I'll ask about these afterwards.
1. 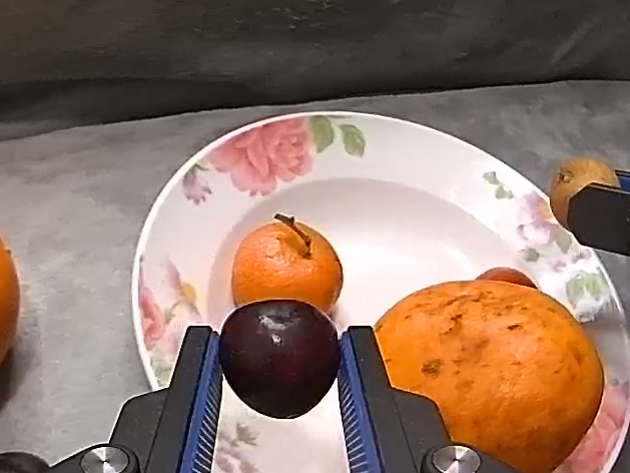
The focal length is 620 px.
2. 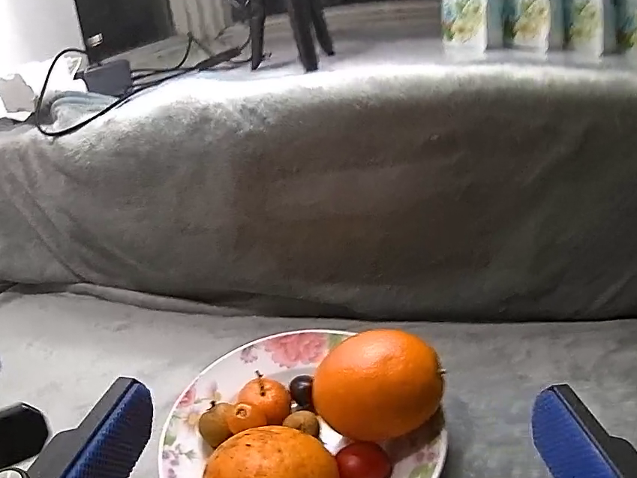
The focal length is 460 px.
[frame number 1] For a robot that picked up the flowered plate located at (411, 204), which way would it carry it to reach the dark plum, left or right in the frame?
left
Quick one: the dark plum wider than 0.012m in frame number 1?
yes
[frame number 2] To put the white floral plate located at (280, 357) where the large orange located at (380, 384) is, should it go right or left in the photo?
right
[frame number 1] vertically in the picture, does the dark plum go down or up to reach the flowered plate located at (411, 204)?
up
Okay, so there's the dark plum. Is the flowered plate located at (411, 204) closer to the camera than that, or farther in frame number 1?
farther
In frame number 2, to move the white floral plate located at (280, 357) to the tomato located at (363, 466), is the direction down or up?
down
